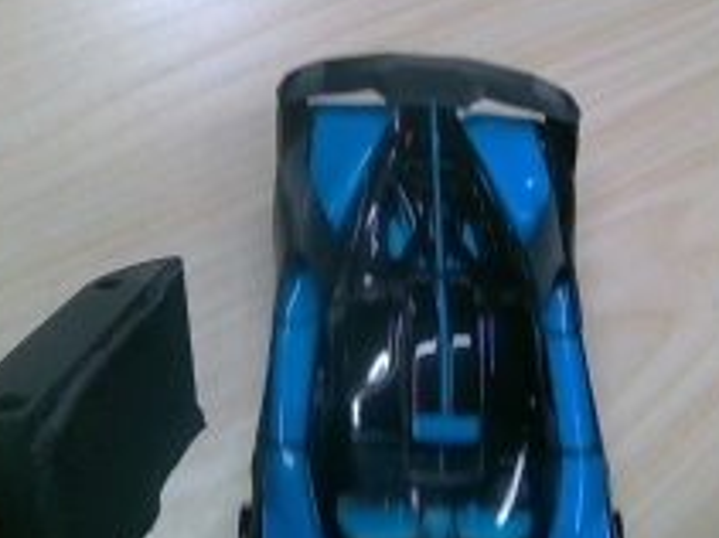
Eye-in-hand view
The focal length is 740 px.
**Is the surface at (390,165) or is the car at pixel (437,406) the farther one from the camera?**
the surface at (390,165)

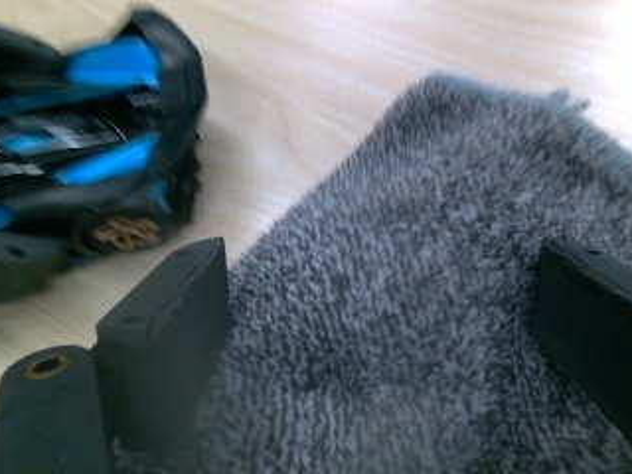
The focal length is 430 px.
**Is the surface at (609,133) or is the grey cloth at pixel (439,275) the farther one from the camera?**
the surface at (609,133)

